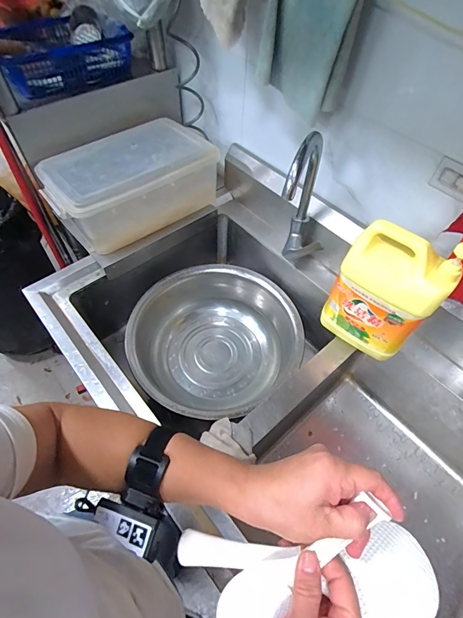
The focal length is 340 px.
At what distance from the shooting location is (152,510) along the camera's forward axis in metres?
0.316

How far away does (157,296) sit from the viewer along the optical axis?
101.7 centimetres

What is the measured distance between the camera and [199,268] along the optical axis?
3.464 feet

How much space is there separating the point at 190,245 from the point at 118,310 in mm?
295

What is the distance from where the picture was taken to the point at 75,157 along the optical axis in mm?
932

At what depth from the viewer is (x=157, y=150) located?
36.23 inches

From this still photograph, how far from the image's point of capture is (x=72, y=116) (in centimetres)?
91.8

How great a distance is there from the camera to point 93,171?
876 mm

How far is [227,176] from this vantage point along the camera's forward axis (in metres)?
1.074

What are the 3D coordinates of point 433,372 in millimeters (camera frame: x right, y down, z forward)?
(461, 145, 776)

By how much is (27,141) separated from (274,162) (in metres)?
0.679

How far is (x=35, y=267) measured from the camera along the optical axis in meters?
1.192

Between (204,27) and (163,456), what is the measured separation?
3.344 ft

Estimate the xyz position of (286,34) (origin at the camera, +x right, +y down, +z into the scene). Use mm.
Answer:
(103, -513, 638)

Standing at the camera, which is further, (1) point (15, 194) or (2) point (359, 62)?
(1) point (15, 194)

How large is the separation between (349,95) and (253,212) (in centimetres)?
48.7

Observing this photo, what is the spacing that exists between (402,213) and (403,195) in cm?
3.7

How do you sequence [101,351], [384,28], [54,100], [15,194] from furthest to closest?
[15,194] > [54,100] > [101,351] > [384,28]

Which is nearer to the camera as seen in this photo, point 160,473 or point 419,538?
point 160,473

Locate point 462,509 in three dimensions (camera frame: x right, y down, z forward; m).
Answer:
(0.567, 0.491, 0.836)

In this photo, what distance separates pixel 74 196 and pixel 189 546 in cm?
74.6

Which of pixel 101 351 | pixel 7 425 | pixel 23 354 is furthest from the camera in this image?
pixel 23 354

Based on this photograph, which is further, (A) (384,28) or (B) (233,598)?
(A) (384,28)
